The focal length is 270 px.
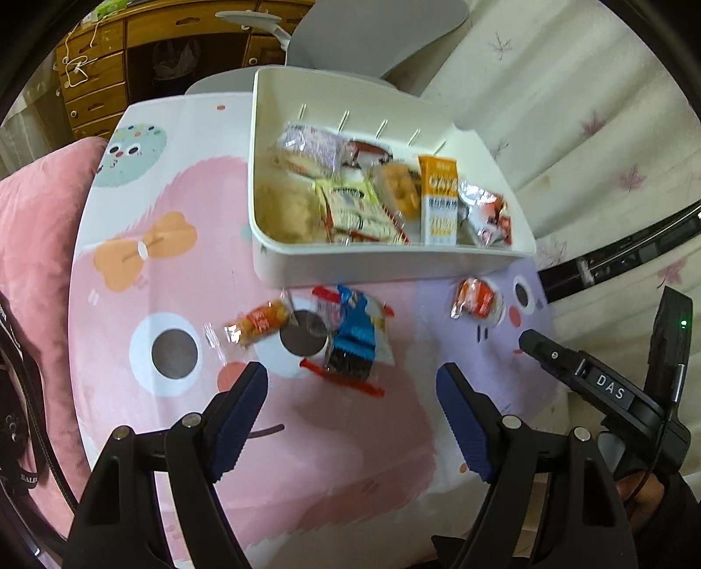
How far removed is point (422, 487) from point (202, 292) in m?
0.279

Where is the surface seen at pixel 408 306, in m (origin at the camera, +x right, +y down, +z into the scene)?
(0.061, 0.010, 0.274)

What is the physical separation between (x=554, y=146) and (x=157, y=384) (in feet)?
2.069

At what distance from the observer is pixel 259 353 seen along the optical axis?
0.678ft

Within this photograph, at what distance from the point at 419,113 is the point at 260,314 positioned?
0.345 metres

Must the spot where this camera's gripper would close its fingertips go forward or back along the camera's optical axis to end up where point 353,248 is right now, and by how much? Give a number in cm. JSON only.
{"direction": "forward", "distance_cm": 3.7}

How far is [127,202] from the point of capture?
19.4 centimetres

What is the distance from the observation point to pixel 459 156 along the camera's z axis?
1.167 feet

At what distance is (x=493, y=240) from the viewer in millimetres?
251

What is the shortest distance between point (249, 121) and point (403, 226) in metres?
0.244

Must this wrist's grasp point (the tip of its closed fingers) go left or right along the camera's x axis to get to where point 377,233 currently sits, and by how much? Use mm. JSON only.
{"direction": "right", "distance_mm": 25}

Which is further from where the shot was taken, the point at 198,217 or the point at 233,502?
the point at 198,217

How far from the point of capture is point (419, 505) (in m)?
0.208

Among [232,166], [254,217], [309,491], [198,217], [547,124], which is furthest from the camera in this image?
[547,124]

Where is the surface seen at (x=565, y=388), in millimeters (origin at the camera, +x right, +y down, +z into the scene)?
(400, 170, 359)

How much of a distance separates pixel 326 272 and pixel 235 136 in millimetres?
224

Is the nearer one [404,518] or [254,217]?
[254,217]

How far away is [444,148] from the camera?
1.236 feet

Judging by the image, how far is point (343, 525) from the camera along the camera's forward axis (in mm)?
178

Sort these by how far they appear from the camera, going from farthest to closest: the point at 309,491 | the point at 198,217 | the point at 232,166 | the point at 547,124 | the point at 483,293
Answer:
the point at 547,124 → the point at 483,293 → the point at 232,166 → the point at 198,217 → the point at 309,491

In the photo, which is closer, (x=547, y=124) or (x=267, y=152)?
(x=267, y=152)

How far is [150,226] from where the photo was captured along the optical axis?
0.199 meters

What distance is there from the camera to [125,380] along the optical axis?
0.509ft

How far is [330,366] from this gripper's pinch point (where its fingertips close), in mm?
78

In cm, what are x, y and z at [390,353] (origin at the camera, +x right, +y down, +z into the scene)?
(3.2, 4.5, 20.7)

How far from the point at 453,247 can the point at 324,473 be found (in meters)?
0.215

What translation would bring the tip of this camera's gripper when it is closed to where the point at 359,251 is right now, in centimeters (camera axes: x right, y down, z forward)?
(0.6, -6.4, 3.9)
